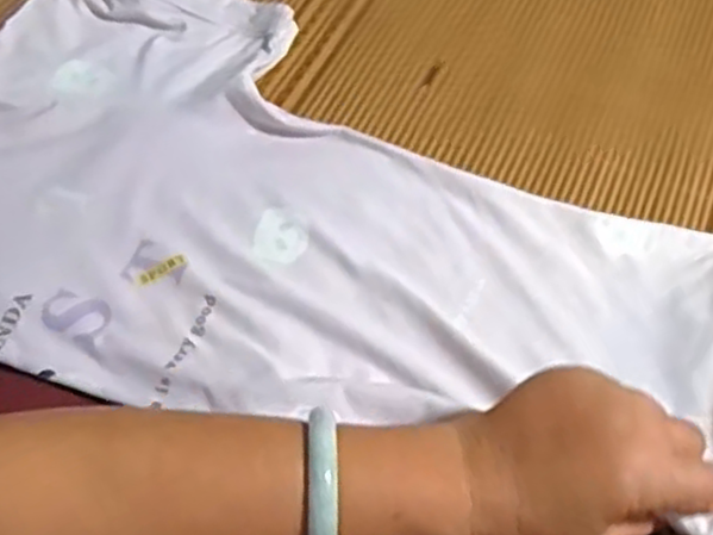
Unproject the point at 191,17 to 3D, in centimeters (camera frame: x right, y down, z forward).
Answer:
(-12.5, -19.1, 67.2)

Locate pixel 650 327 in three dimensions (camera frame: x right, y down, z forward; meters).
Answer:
(0.184, 0.037, 0.526)

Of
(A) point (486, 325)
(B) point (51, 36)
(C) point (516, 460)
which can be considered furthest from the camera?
(B) point (51, 36)

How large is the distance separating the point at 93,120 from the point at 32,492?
332 millimetres

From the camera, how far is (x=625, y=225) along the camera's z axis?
58.4 centimetres

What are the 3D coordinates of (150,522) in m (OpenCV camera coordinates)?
(-0.085, 0.107, 0.360)

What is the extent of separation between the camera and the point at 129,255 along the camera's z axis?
550 millimetres

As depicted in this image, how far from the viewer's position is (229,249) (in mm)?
558

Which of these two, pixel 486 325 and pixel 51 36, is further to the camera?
pixel 51 36

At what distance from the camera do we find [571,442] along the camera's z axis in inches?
14.92

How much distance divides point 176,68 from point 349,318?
0.837 feet

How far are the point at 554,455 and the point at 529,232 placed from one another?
223mm

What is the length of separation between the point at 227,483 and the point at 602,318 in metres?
0.273

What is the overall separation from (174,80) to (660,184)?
367mm

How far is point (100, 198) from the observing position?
0.578m

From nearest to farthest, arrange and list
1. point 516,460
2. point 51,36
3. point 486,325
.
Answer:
point 516,460
point 486,325
point 51,36

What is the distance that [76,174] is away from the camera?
58.7 cm

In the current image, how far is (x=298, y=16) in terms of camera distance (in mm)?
697

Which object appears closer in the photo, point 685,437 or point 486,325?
point 685,437

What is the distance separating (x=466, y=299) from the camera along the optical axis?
1.787ft

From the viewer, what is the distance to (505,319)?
1.757 feet

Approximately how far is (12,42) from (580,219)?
43.5 cm
